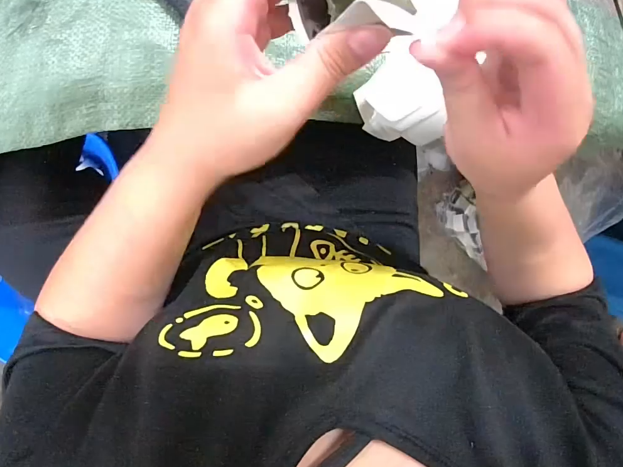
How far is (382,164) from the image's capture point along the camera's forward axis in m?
0.45

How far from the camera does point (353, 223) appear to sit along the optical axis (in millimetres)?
434

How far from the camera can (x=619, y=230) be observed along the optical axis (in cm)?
87.3

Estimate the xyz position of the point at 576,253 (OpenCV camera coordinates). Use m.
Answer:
(0.228, 0.012, 0.274)

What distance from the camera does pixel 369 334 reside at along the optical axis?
21.8 cm

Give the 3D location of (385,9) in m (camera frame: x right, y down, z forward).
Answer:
(0.028, -0.080, 0.120)

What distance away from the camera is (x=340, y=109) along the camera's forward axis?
30.7 cm

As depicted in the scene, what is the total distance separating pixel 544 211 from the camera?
0.753 ft

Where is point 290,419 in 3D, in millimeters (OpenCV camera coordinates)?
(-9, 92, 176)

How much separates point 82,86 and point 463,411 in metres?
0.33

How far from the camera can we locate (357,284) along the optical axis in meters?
0.25

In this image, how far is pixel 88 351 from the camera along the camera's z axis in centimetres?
21.4

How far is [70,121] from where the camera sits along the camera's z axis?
9.94 inches
